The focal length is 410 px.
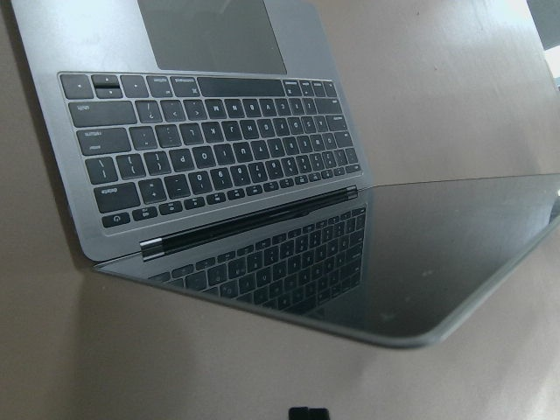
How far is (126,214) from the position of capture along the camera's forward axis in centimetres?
25.7

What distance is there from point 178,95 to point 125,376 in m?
0.195

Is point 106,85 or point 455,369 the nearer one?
point 106,85

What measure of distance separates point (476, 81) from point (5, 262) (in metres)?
0.784

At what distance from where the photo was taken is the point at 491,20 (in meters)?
0.903

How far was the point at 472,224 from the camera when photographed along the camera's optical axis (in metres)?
0.197

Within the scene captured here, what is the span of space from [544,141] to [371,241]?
0.977 m

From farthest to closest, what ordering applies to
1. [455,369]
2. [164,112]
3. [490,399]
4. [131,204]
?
[490,399], [455,369], [164,112], [131,204]

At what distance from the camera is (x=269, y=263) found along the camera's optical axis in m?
0.182

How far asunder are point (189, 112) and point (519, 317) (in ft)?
1.950

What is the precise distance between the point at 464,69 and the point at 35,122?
0.705m

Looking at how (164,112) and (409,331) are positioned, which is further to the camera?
(164,112)

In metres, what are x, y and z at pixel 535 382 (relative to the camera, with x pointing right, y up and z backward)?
(0.385, -0.258, -0.613)

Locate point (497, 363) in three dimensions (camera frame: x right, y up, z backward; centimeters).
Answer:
(29.3, -20.4, -54.8)

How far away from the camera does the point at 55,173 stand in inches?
9.62

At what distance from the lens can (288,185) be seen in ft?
1.166

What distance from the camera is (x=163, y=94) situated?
0.968ft

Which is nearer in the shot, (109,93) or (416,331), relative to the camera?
(416,331)

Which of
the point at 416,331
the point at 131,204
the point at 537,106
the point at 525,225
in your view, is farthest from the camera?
the point at 537,106

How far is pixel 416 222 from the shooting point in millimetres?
217

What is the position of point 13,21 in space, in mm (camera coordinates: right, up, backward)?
(-163, 117, -247)

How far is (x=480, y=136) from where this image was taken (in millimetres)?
701

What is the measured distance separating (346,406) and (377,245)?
229 millimetres
